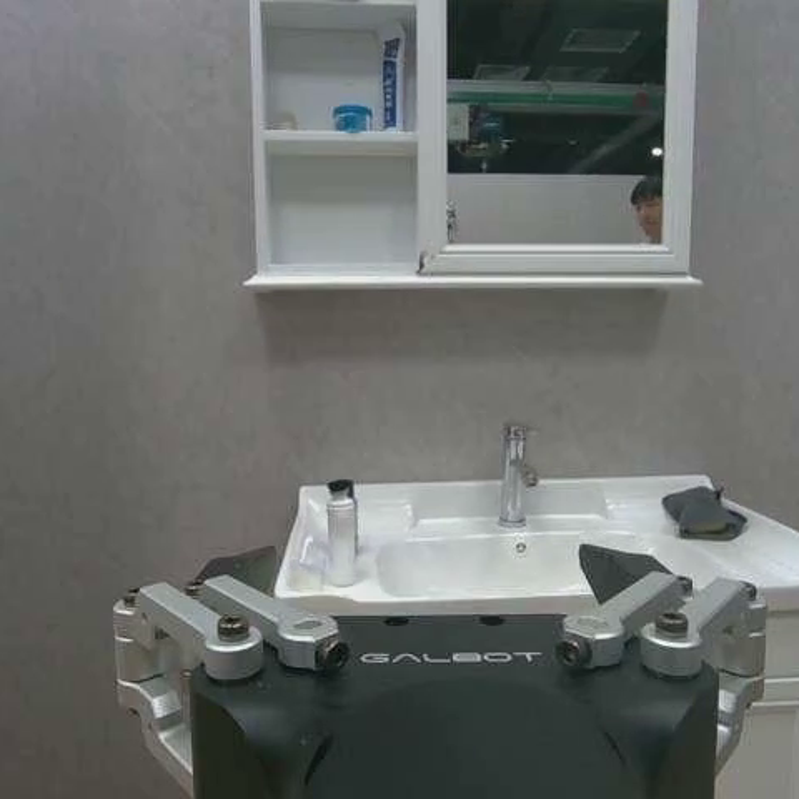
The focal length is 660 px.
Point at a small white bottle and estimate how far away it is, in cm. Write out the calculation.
Location: (343, 515)
Edges: (342, 480), (342, 586)
Apparent span = 586 - 480 = 106 px
Real span ≈ 13.5 cm
Distance from the camera = focal length * real span / apparent span = 660 * 13.5 / 106 = 84.1 cm
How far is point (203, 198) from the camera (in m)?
1.012
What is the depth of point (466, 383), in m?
1.104
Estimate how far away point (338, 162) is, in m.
1.037
